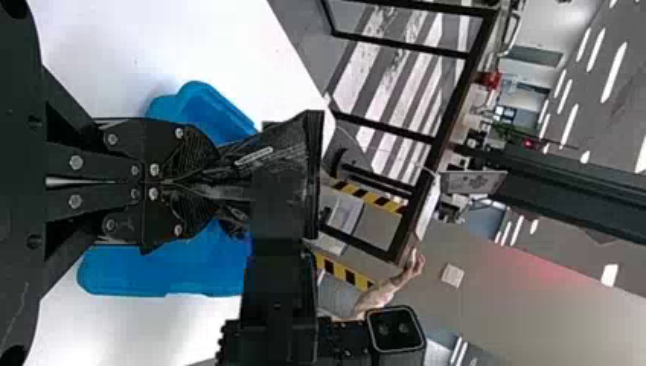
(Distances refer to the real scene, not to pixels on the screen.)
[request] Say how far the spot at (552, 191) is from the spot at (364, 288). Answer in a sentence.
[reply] I'd say 1.48 meters.
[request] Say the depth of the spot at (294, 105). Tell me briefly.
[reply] Somewhere near 0.64 meters.
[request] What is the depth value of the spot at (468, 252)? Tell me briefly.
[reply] About 2.34 meters from the camera.
